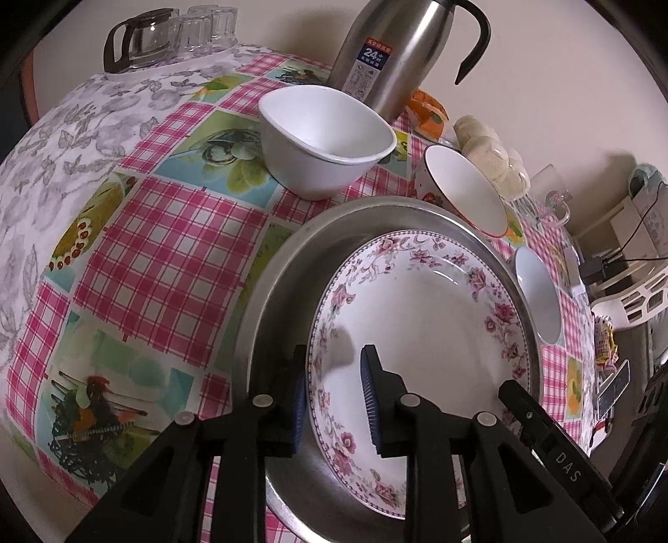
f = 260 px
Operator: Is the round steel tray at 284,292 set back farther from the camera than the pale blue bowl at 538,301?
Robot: No
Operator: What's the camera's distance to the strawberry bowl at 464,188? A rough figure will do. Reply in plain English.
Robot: Roughly 25 centimeters.
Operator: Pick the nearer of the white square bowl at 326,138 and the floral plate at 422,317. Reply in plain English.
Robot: The floral plate is nearer the lens.
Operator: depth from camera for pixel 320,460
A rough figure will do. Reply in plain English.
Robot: I'd estimate 9 centimeters.
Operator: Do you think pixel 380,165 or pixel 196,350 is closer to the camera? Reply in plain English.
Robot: pixel 196,350
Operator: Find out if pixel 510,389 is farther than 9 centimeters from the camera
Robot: Yes
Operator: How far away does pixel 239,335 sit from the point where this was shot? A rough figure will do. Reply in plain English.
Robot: Roughly 10 centimeters.
